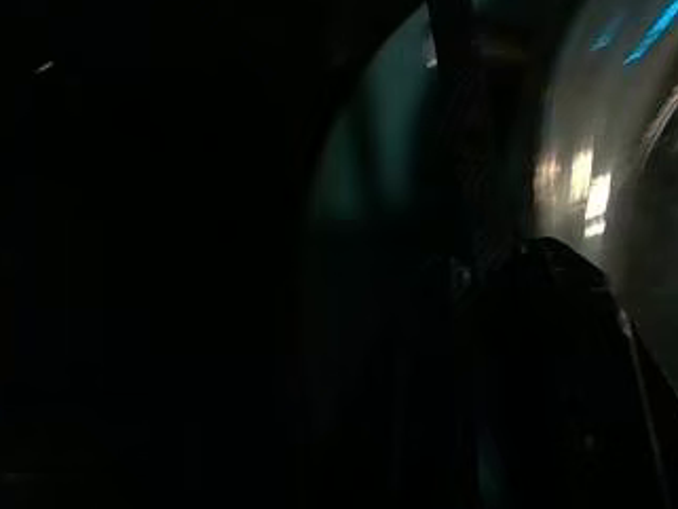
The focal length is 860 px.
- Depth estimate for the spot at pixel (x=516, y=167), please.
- Looks like 11.4 cm.
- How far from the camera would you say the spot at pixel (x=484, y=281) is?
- It's roughly 9.6 cm from the lens.
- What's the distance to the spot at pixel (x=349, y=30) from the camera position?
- The depth is 20.7 cm.
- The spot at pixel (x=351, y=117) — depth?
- The spot at pixel (x=351, y=117) sits about 15.2 cm away.
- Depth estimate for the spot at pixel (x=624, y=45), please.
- About 12.8 cm.
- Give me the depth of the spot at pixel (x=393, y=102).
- About 14.8 cm from the camera.
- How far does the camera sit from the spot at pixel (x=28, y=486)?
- The spot at pixel (x=28, y=486) sits about 15.7 cm away.
